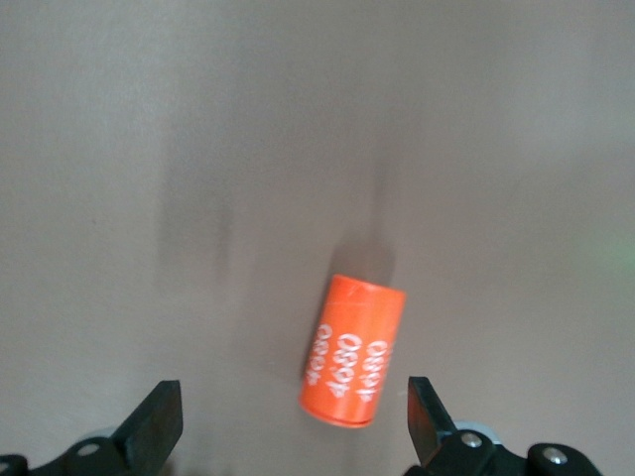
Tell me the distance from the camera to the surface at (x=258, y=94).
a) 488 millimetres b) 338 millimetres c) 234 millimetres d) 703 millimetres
c

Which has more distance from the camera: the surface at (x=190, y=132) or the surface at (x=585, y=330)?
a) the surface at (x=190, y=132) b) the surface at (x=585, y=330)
b

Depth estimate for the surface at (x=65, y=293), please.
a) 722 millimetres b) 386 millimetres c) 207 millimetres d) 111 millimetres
c

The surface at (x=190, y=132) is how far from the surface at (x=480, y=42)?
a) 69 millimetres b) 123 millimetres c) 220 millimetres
c

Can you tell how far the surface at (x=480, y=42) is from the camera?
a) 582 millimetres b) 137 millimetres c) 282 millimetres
c

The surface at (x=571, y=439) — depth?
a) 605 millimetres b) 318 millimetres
b

